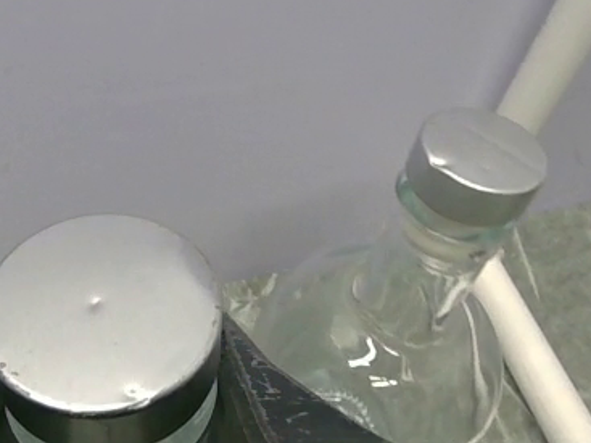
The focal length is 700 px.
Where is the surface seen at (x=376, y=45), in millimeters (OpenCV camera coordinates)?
(37, -86, 359)

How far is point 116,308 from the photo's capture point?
0.09m

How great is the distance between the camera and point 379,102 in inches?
15.29

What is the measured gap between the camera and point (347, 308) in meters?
0.25

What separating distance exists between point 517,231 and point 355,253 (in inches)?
11.10

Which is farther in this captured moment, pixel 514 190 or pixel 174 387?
pixel 514 190

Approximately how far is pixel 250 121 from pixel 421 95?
99 millimetres

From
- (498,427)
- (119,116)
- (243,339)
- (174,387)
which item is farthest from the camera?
(498,427)

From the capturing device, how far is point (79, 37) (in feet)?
0.93

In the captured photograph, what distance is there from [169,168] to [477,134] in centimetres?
19.6

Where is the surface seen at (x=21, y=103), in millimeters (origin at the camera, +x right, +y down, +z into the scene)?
(-121, -52, 293)

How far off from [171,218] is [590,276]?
28.4 cm

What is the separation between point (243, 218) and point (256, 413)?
32.3 cm

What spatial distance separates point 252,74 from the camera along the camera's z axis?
338 mm

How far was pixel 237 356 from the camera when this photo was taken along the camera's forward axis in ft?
0.36

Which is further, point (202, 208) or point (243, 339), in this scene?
point (202, 208)

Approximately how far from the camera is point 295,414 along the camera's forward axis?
3.50 inches

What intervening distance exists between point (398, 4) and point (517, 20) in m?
0.08

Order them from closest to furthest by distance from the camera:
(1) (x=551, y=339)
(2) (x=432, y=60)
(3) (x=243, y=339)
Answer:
(3) (x=243, y=339) < (2) (x=432, y=60) < (1) (x=551, y=339)

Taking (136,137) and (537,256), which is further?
(537,256)

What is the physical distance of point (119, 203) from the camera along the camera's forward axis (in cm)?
36.0

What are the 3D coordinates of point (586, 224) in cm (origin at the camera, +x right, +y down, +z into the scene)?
(19.6, 0.3, 52.9)

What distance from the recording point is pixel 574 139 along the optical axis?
48.5 centimetres
